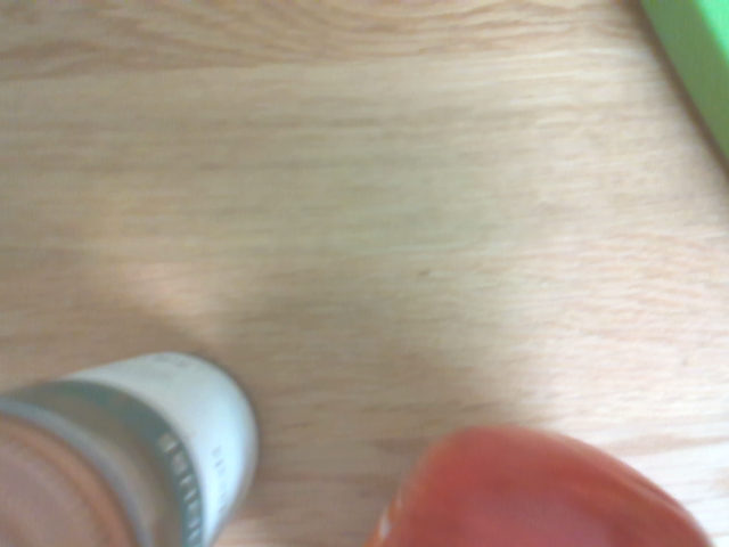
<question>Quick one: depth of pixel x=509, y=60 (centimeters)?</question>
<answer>17.4</answer>
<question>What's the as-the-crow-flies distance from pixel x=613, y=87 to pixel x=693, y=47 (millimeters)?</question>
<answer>20</answer>
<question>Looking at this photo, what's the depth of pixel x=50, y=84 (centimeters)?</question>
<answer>17.2</answer>
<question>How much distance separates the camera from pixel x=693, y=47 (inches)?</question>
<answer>6.3</answer>
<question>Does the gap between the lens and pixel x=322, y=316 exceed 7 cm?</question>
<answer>yes</answer>
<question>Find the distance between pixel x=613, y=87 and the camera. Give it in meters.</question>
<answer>0.175</answer>
